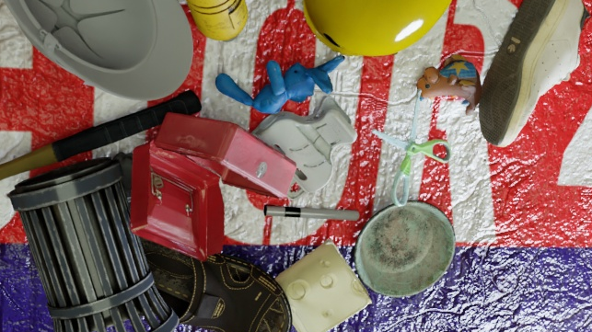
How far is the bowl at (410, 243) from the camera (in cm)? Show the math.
Edges: (355, 248), (454, 248)
Actual size parallel to the image plane ~ 14.9 cm
Apparent size = 454 - 355 = 99 px
Focal length ~ 840 px
Distance from the camera = focal length * actual size / apparent size = 840 * 14.9 / 99 = 126.4 cm
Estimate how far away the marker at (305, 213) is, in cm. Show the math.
Edges: (263, 210), (360, 215)
Actual size parallel to the image plane ~ 14.1 cm
Apparent size = sqrt((360 - 263)**2 + (215 - 210)**2) = 97 px
Distance from the camera = focal length * actual size / apparent size = 840 * 14.1 / 97 = 122.1 cm
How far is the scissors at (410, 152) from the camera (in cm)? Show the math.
Edges: (417, 89), (396, 206)
Actual size parallel to the image plane ~ 16.7 cm
Apparent size = sqrt((417 - 396)**2 + (206 - 89)**2) = 119 px
Distance from the camera = focal length * actual size / apparent size = 840 * 16.7 / 119 = 117.9 cm
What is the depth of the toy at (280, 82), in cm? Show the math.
Edges: (217, 89), (344, 56)
Actual size parallel to the image plane ~ 17.2 cm
Apparent size = sqrt((344 - 217)**2 + (89 - 56)**2) = 131 px
Distance from the camera = focal length * actual size / apparent size = 840 * 17.2 / 131 = 110.3 cm
